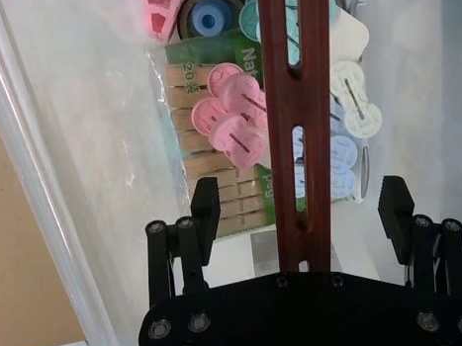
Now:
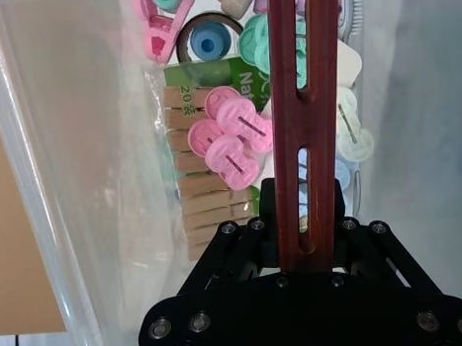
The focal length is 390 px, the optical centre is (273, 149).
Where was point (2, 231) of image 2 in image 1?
out of view
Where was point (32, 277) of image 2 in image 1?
[38, 300]
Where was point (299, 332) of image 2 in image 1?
on the gripper
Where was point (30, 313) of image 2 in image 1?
[55, 336]
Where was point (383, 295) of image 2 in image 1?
on the gripper
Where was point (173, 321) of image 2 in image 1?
on the gripper
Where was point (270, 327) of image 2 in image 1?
on the gripper
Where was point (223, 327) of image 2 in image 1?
on the gripper
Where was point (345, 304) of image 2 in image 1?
on the gripper
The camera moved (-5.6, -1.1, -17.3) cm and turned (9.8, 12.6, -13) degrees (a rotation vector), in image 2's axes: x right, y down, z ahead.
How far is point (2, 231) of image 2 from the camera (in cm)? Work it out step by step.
Same point in image 1: out of view, so can't triangulate
Depth by eye ≈ 45.4 cm
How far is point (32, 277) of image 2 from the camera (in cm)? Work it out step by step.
Same point in image 1: (38, 300)
Lens distortion: small
With the camera's turn undone = (38, 300) rotated by (-9.8, -12.6, 13) degrees = (-176, 336)
Shift in x = -176 - 32 = -208 px
Pixels from centre = -176 - 273 = -449 px
Depth = (focal length · move right - pixels from centre · move ahead) / shift = (390 · (-5.6) - (-449) · (-17.3)) / (-208) = (-2184 - 7767.7) / (-208) = -9951.7 / (-208) = 47.8 cm
